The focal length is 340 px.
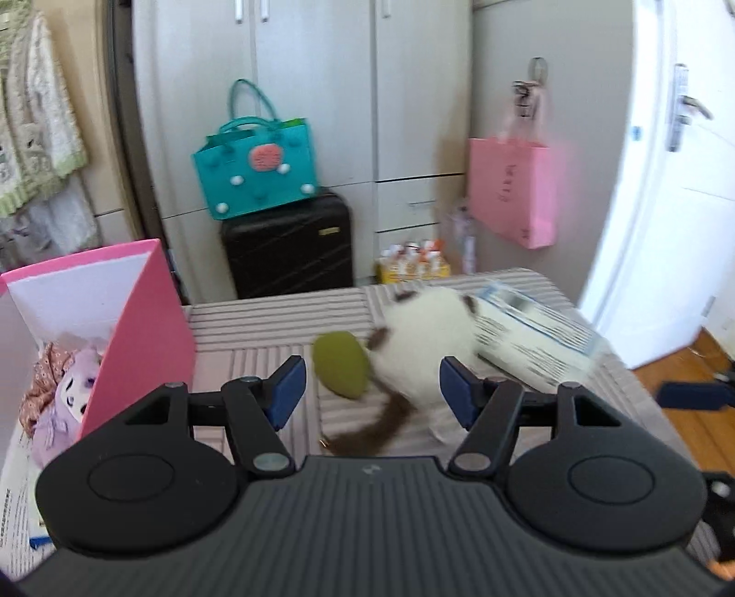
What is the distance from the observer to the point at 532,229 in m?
0.784

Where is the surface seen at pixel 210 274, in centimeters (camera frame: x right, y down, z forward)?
(-54.5, -2.8, 107.7)

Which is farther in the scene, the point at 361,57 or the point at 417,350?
the point at 361,57

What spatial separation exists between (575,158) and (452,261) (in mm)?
643

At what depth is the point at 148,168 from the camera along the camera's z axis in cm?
86.9

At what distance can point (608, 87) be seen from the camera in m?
0.505

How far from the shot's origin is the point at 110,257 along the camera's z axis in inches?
8.52

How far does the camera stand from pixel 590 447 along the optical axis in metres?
0.057

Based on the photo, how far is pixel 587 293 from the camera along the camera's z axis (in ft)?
2.366

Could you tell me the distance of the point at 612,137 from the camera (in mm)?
543

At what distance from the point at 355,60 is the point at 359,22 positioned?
12.9 cm

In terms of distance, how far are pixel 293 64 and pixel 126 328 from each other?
0.927 metres

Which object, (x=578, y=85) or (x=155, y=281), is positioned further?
(x=578, y=85)

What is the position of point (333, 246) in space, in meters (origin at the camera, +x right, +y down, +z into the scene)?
(-0.101, -0.100, 0.925)

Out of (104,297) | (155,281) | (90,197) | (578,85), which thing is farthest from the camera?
(90,197)

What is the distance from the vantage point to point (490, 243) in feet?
3.600

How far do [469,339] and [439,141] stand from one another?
1027 mm

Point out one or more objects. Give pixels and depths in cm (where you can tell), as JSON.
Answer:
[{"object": "purple plush doll", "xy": [69, 394]}, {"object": "white plush cat", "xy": [426, 345], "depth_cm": 21.9}, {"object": "striped table", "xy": [257, 321], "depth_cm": 31.7}, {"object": "green sponge", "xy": [342, 369], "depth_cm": 23.9}, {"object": "pink box", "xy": [137, 321], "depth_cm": 16.8}]
